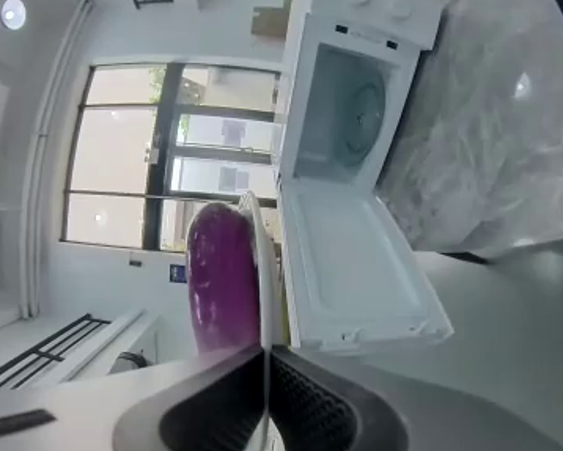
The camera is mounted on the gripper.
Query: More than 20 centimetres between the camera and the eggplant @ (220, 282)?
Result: No.
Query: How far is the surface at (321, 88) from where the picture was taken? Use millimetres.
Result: I'd estimate 642 millimetres.
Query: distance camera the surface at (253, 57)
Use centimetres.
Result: Around 362.8 centimetres.
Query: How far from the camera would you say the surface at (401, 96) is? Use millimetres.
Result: About 440 millimetres from the camera.
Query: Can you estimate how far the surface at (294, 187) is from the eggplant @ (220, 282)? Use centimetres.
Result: Straight line: 41.9 centimetres.
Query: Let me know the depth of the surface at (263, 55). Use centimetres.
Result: Its depth is about 364.8 centimetres.
